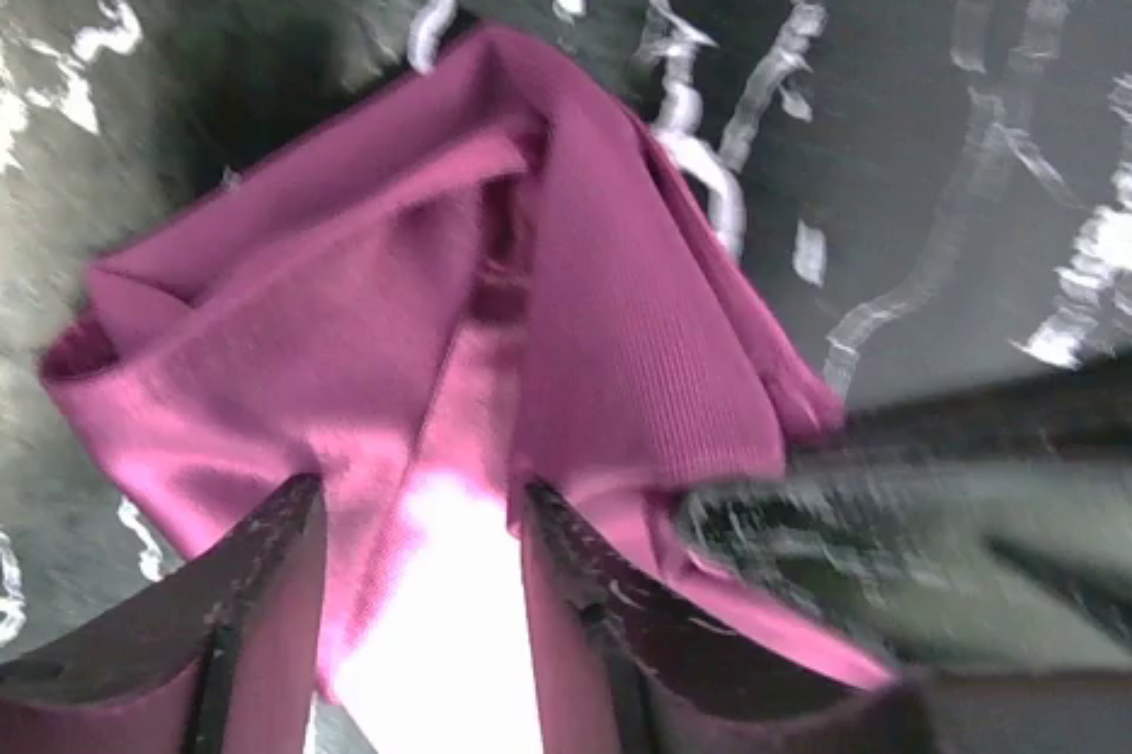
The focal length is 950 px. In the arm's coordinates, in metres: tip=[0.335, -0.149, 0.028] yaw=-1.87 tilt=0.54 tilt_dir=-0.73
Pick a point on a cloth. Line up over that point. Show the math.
Cloth: pixel (471, 292)
Spot straight below the gripper: (415, 481)
Gap right in the picture ~ 0.010 m
Gap up in the picture ~ 0.032 m
Picture right, in the arm's axes = (cos(yaw), sin(yaw)) = (cos(-1.87), sin(-1.87)) = (-0.295, -0.956)
Picture up, in the arm's axes = (-sin(yaw), cos(yaw)) = (0.956, -0.295)
Move = gap right * picture right + gap up * picture up = 0.010 * (-0.295, -0.956) + 0.032 * (0.956, -0.295) = (0.028, -0.019) m
New position = tip + move = (0.335, -0.149) + (0.028, -0.019) = (0.363, -0.168) m
Distance to move = sqrt(0.028**2 + (-0.019)**2) = 0.034 m
Lined up before the move (within 0.02 m)? 0.034 >= 0.02, so no
